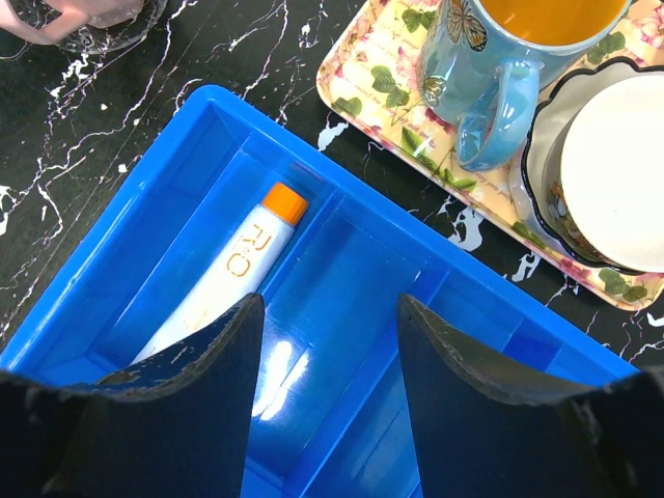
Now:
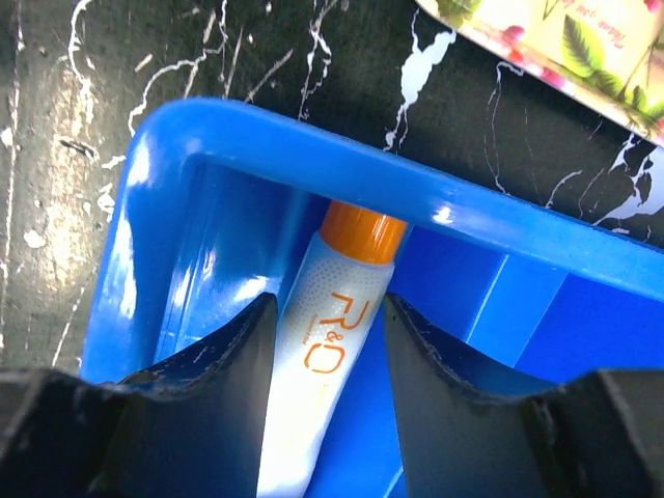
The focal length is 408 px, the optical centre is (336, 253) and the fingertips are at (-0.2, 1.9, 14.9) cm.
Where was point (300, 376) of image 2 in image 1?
[223, 275]
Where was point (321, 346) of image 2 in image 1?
[238, 255]
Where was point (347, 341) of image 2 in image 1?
[254, 257]
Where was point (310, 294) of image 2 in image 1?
[243, 225]
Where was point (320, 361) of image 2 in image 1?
[235, 266]
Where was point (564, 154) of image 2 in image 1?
[407, 197]
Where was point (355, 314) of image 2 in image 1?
[261, 241]
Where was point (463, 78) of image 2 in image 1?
[350, 145]
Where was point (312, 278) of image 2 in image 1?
[247, 218]
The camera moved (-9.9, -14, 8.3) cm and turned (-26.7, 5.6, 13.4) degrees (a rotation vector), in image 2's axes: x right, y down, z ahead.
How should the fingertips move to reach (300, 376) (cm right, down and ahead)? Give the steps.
Match in image 1: (223, 275)
Lens distortion: small
Corrected for the turn = (223, 275) rotated by (26.7, -5.6, -13.4) degrees = (153, 109)
Disparity in y = 109 - 376 = -267 px
Pixels from centre = 109 - 253 = -144 px
Depth = (focal length × move down - pixels from centre × move ahead) / disparity = (408 × (-14) - (-144) × 8.3) / (-267) = (-5712 - (-1195.2)) / (-267) = -4516.8 / (-267) = 16.9 cm
Right of the camera = (x - centre x) × depth / focal length = (300 - 336) × 16.9 / 408 = -1.5 cm
Down from the camera = (y - centre y) × depth / focal length = (376 - 253) × 16.9 / 408 = 5.1 cm
From the fingertips = (right, down, depth) - fingertips = (-1.5, 5.1, 16.9) - (-0.2, 1.9, 14.9) = (-1.3, 3.2, 2.0) cm
Between the fingers? no
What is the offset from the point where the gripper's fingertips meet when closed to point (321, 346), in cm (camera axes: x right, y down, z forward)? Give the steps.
Match in image 1: (238, 255)
Lens distortion: small
Corrected for the turn = (238, 255) rotated by (26.7, -5.6, -13.4) degrees = (161, 82)
Disparity in y = 82 - 346 = -264 px
Pixels from centre = 82 - 253 = -171 px
Depth = (focal length × move down - pixels from centre × move ahead) / disparity = (408 × (-14) - (-171) × 8.3) / (-264) = (-5712 - (-1419.3)) / (-264) = -4292.7 / (-264) = 16.3 cm
Right of the camera = (x - centre x) × depth / focal length = (321 - 336) × 16.3 / 408 = -0.6 cm
Down from the camera = (y - centre y) × depth / focal length = (346 - 253) × 16.3 / 408 = 3.7 cm
From the fingertips = (right, down, depth) - fingertips = (-0.6, 3.7, 16.3) - (-0.2, 1.9, 14.9) = (-0.4, 1.8, 1.4) cm
Between the fingers? no
